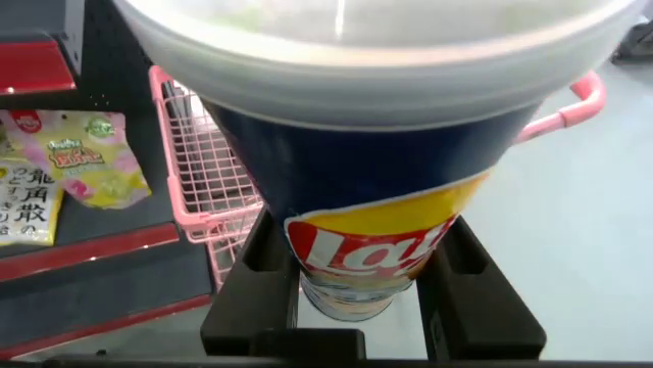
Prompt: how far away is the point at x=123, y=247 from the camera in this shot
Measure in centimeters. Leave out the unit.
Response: 63.9

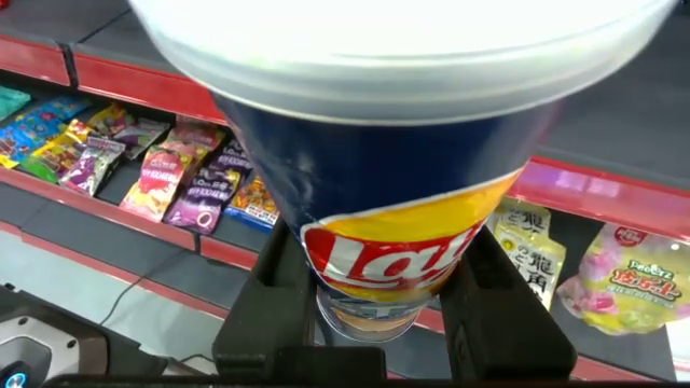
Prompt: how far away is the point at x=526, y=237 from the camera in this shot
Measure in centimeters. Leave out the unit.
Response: 68.0

